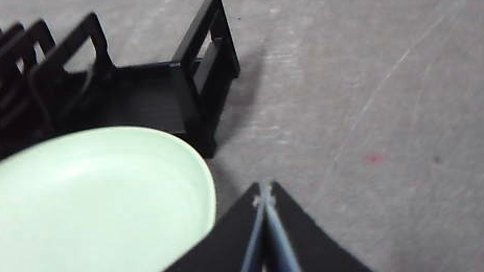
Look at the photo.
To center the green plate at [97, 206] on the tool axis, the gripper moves 11.2 cm to the left and 10.7 cm down.
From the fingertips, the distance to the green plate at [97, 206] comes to 21.9 cm.
